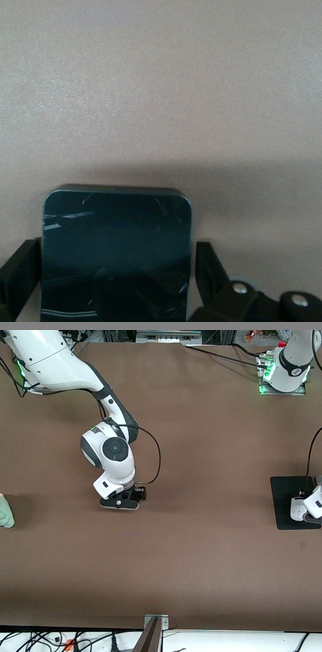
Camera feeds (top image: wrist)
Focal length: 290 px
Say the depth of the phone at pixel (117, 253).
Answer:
0.141 m
